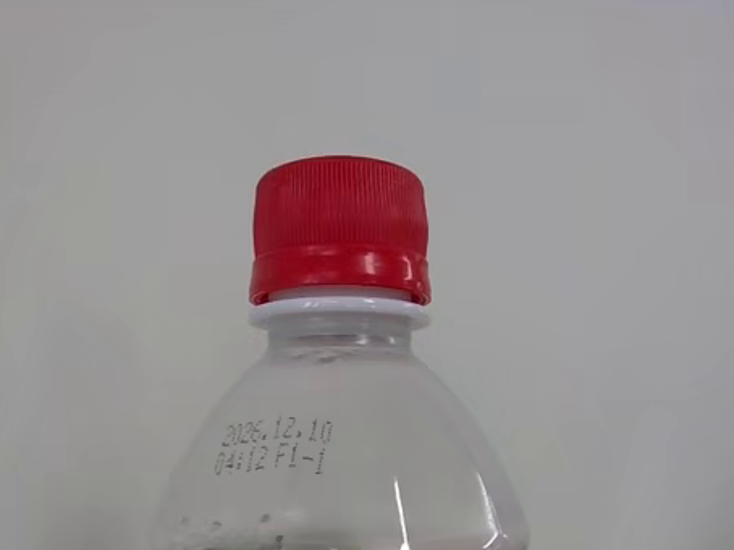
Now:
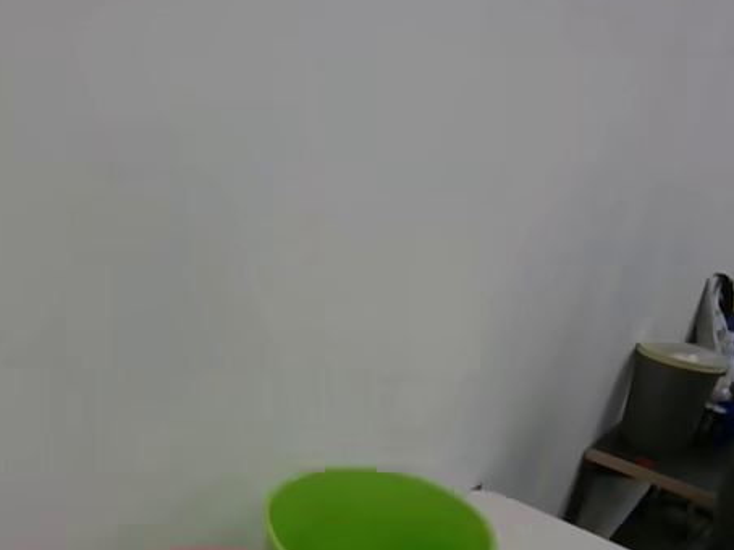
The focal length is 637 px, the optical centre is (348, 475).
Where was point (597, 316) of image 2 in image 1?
out of view
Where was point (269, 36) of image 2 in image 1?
[521, 218]
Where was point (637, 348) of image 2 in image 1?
out of view
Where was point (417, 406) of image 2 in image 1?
out of view
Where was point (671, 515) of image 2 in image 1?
out of view
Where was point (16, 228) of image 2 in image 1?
[201, 426]
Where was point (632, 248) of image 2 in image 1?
out of view
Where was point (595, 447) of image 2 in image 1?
out of view
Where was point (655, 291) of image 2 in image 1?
out of view
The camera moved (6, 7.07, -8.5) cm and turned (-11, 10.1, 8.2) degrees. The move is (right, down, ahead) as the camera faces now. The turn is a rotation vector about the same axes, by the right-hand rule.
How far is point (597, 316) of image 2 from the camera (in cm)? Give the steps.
Match in image 1: out of view, so can't triangulate
Depth: about 117.5 cm
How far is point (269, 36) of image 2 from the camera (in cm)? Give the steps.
Match in image 1: (521, 218)
Lens distortion: small
With the camera's turn undone = (521, 218) rotated by (11, -10.1, -8.2) degrees = (367, 55)
Shift in x = 367 - 269 = 98 px
Pixels from centre = 367 - 348 = 19 px
Depth = (focal length * move right - pixels from centre * move ahead) / shift = (637 * 6 - 19 * (-8.5)) / 98 = (3822 - (-161.5)) / 98 = 3983.5 / 98 = 40.6 cm
